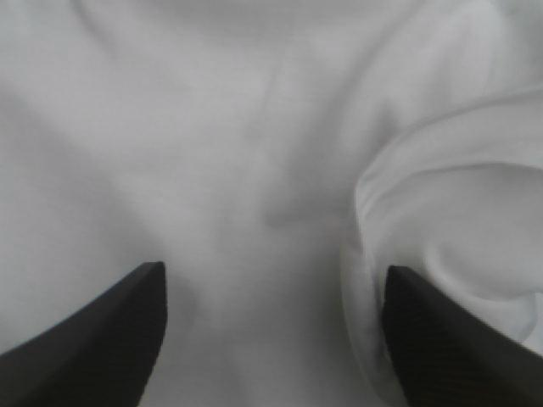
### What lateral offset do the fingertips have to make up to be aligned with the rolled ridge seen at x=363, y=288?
0.029 metres right

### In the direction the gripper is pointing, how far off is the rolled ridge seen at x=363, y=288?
0.015 metres

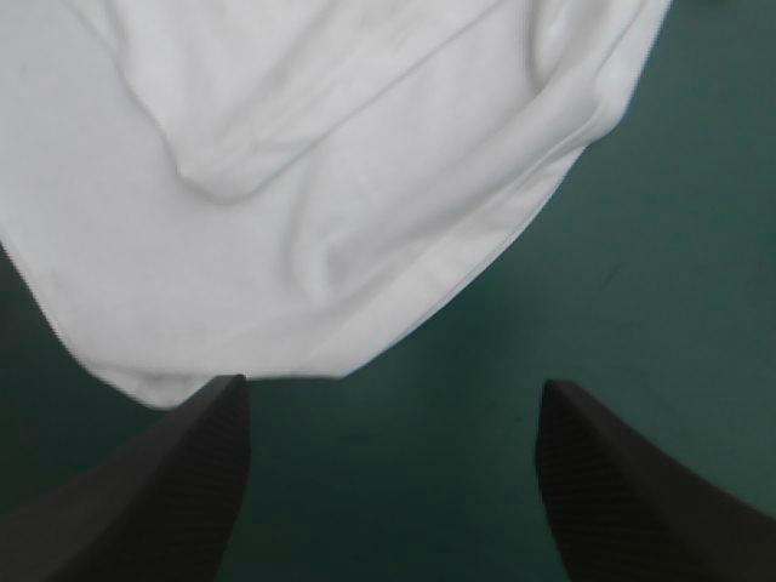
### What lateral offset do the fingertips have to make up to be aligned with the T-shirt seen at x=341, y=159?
0.023 metres left

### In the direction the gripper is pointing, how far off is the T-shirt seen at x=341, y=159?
0.174 metres

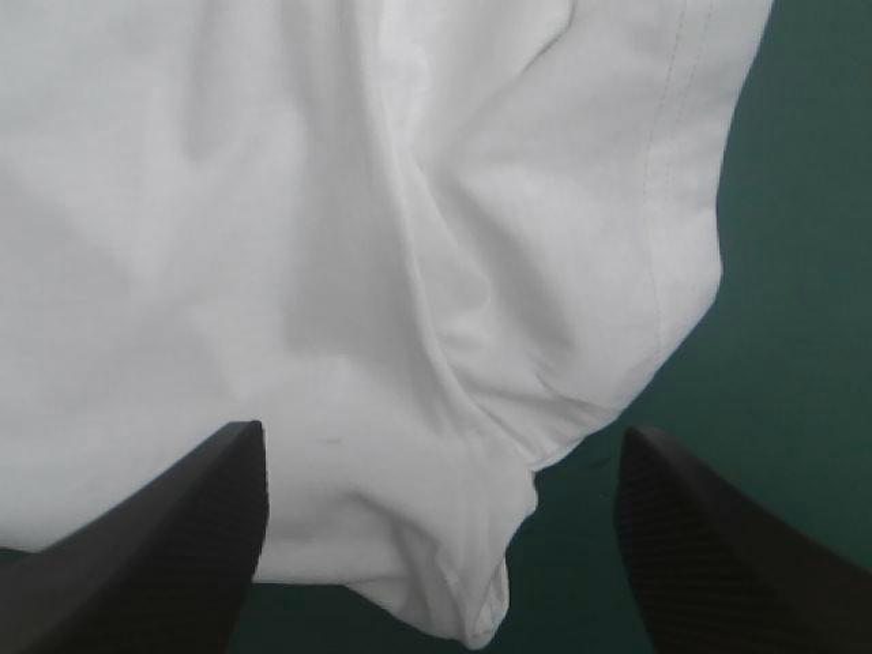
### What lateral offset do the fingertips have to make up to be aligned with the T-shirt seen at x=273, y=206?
0.052 metres left

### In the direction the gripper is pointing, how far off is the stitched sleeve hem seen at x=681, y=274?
0.085 metres

